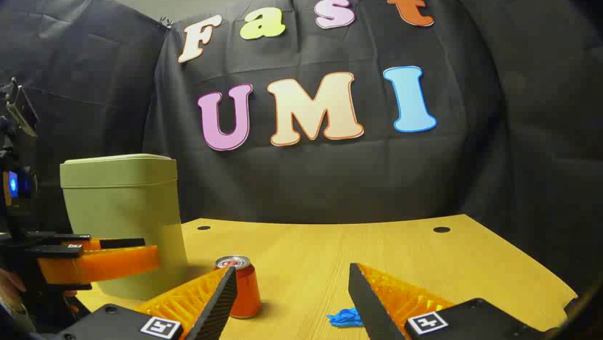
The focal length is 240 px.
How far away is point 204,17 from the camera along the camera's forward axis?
0.953 metres

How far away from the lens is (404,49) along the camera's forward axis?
2.428 ft

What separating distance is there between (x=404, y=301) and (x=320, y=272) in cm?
41.6

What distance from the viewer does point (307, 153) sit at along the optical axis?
34.03 inches

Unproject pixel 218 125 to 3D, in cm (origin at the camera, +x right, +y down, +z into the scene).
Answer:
(-34.8, -21.9, 95.7)

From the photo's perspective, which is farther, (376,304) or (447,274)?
(447,274)

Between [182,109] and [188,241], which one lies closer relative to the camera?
[188,241]

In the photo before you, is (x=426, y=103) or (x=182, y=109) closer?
(x=426, y=103)

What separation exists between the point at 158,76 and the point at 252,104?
2.092ft

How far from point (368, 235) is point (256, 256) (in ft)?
1.136

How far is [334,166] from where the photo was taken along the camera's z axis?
841mm

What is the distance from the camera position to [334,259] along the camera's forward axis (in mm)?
530

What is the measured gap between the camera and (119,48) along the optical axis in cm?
72.8

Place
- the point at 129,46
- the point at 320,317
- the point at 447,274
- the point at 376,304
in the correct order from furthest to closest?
the point at 129,46 → the point at 447,274 → the point at 320,317 → the point at 376,304

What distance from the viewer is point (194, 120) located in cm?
99.1

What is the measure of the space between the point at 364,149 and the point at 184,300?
2.582ft

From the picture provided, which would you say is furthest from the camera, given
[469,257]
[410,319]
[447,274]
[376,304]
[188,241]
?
[188,241]

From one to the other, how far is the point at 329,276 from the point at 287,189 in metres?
0.494

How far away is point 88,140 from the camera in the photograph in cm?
67.0

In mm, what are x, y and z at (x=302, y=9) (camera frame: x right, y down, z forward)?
(26, -807, 830)

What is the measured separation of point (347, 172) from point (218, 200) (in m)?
0.568

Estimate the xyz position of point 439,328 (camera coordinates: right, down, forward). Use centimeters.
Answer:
(5.3, 6.5, 5.7)

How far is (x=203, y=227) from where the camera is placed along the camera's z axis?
33.84 inches
